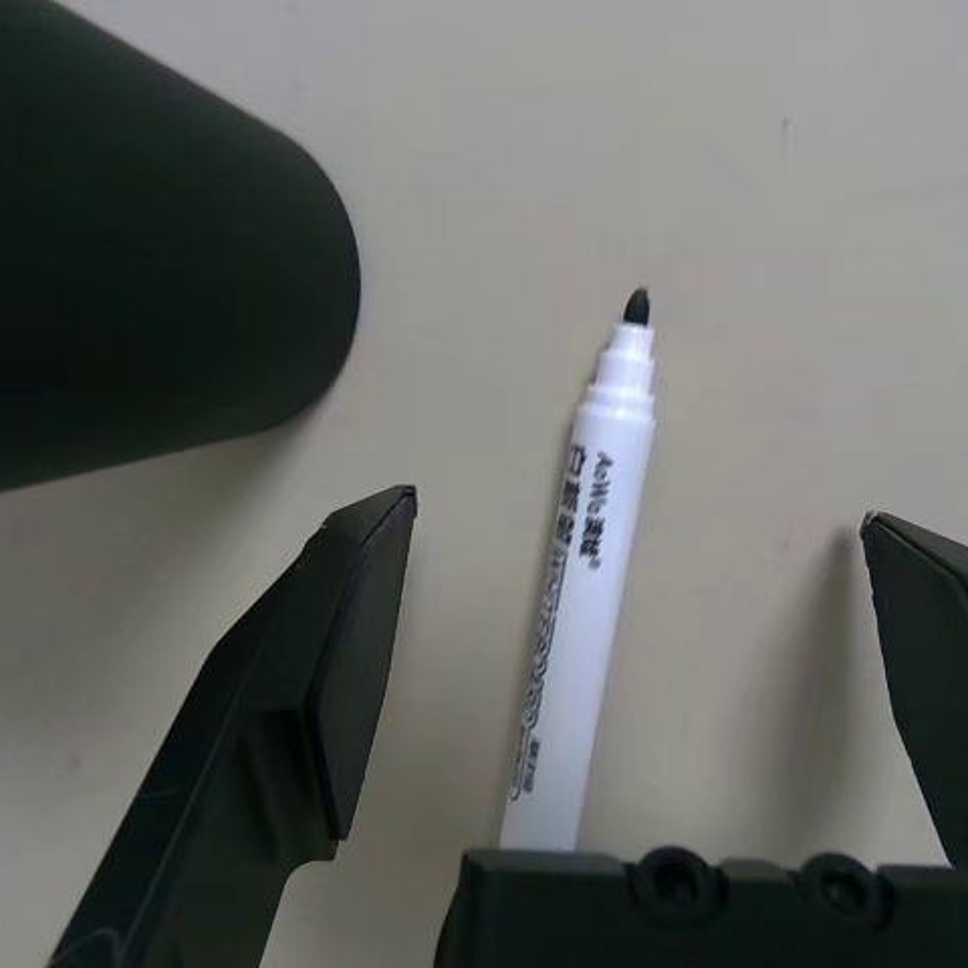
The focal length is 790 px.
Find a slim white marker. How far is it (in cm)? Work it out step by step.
Location: (575, 606)
Edges: (546, 562), (623, 577)
Apparent size = sqrt((623 - 546)**2 + (577 - 562)**2) = 78 px
Actual size ~ 1.4 cm
Depth = focal length * actual size / apparent size = 790 * 1.4 / 78 = 14.2 cm
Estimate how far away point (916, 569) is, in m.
0.105
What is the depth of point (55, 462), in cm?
10.2
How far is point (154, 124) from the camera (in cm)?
9.7
